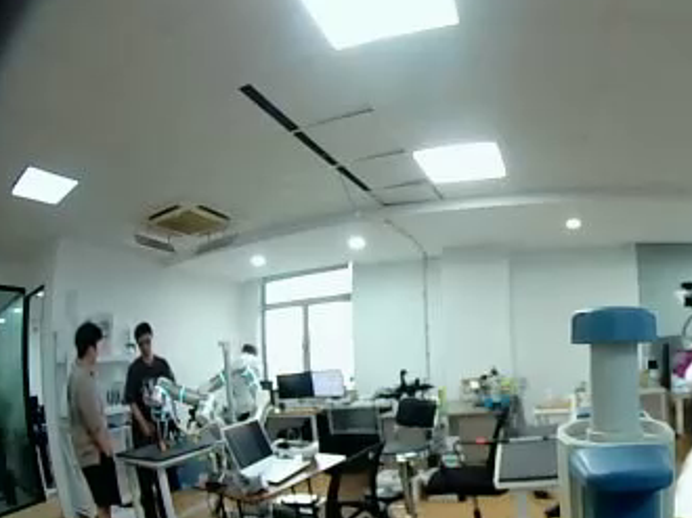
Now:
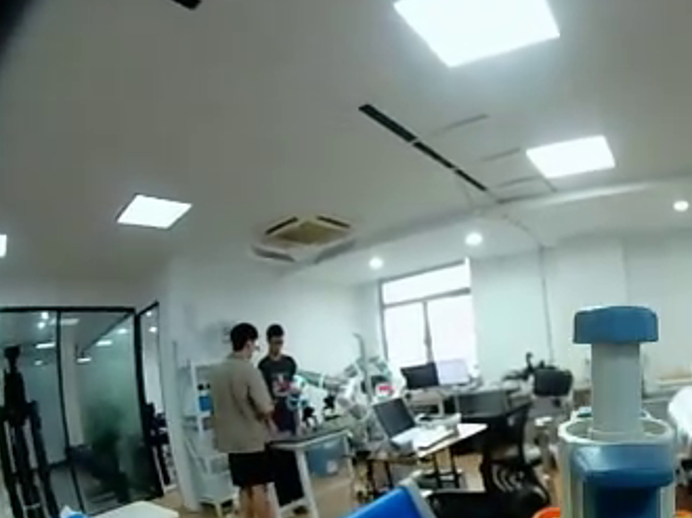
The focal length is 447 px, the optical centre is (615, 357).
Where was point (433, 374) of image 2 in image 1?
[308, 384]
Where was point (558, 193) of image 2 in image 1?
[446, 201]
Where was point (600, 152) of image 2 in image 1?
[491, 159]
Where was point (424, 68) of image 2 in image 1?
[311, 48]
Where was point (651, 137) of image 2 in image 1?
[548, 148]
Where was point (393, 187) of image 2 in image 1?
[274, 181]
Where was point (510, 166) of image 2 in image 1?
[396, 167]
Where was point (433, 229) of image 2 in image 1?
[313, 229]
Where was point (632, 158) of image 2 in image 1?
[524, 168]
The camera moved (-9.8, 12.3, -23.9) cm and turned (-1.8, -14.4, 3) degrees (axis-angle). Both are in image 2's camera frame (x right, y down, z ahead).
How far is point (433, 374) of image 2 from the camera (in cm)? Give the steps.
In image 1: (308, 384)
Lens distortion: too large to triangulate
Depth ~ 558.6 cm
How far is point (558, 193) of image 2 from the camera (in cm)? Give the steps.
In image 1: (446, 201)
Lens distortion: too large to triangulate
Depth ~ 401.1 cm
